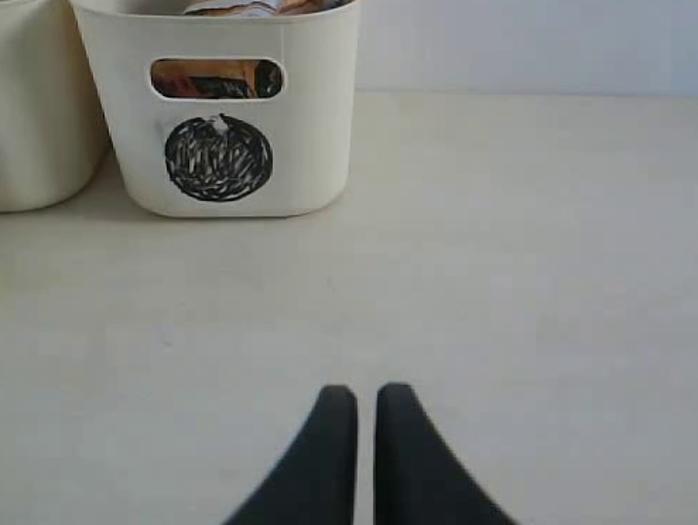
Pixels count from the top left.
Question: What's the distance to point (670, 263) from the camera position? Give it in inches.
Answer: 17.7 in

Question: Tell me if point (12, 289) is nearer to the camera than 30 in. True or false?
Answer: true

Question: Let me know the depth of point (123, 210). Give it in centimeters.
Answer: 49.9 cm

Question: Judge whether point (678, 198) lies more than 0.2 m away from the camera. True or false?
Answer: true

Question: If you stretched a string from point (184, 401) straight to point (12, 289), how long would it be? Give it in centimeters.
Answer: 14.9 cm

